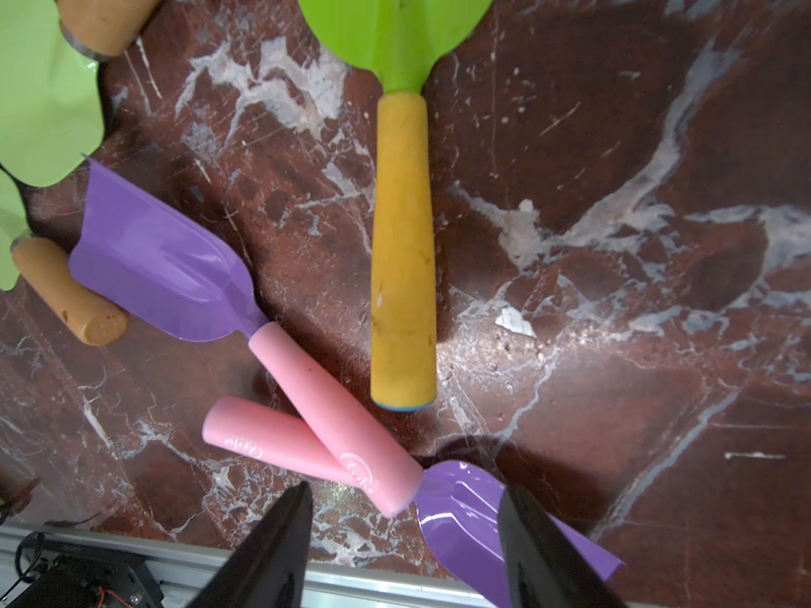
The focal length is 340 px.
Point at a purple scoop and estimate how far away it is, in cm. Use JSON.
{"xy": [146, 256], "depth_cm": 16.7}
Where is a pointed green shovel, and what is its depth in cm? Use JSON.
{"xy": [389, 36], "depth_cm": 11.5}
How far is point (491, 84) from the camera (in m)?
0.117
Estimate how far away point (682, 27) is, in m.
0.099
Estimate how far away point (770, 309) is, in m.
0.114
